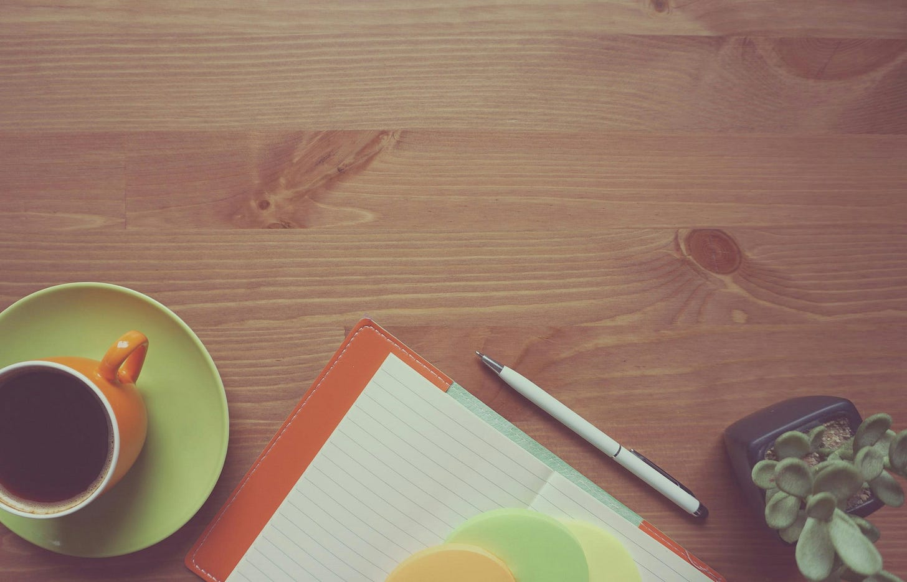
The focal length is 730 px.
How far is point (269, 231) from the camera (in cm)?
37.6
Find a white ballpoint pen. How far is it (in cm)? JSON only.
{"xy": [600, 441], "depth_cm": 36.5}
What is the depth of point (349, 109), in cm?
38.0
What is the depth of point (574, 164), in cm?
38.4
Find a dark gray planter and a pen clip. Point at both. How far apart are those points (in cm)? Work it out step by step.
Dark gray planter: pixel (777, 423), depth ≈ 34.2 cm
Pen clip: pixel (661, 472), depth ≈ 37.1 cm
Difference across the image ≈ 5.5 cm
Depth difference = 37.1 - 34.2 = 2.9 cm
Total distance = √(difference across the image² + depth difference²) = √(5.5² + 2.9²) = 6.2 cm
